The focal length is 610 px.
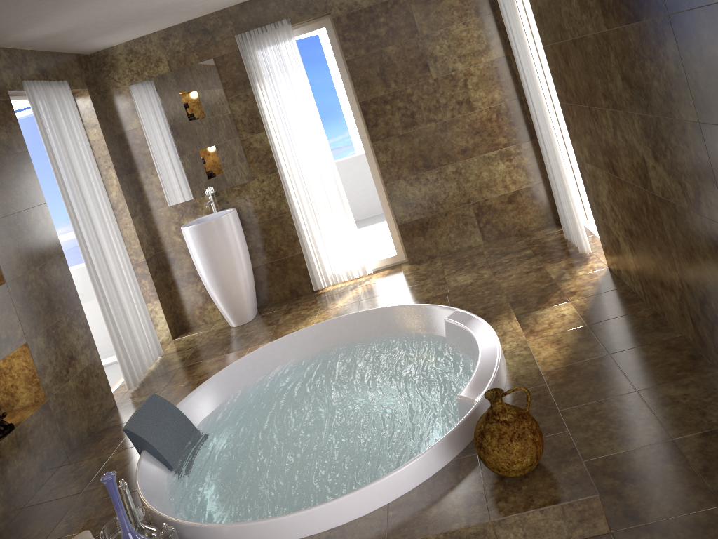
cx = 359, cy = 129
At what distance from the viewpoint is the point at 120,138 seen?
517cm

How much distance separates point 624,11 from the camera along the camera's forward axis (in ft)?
7.43

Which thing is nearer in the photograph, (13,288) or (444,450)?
(444,450)

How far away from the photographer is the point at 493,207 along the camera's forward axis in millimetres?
4976

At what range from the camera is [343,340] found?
3.69m

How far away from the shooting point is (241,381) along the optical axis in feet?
11.5

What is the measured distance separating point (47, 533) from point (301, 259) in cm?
265

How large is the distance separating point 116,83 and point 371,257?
279 centimetres

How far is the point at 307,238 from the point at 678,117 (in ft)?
11.5

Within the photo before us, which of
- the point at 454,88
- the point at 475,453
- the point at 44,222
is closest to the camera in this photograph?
the point at 475,453

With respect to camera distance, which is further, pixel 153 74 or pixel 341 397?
pixel 153 74

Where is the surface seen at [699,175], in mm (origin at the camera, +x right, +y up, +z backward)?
(1157, -156, -2059)

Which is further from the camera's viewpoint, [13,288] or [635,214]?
[13,288]

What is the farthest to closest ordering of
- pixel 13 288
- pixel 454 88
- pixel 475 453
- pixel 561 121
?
pixel 454 88
pixel 561 121
pixel 13 288
pixel 475 453

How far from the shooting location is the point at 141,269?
5.04 metres

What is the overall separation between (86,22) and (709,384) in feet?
13.2

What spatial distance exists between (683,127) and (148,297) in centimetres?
437

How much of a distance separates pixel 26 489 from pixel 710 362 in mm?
3353

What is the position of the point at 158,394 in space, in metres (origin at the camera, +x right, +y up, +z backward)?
(-1.32, -1.74, -4.00)

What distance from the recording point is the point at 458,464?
2.15 m

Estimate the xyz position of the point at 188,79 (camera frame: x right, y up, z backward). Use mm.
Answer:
(-1430, 421, -5075)

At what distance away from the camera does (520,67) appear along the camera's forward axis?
4.27 meters

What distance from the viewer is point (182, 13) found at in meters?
4.72
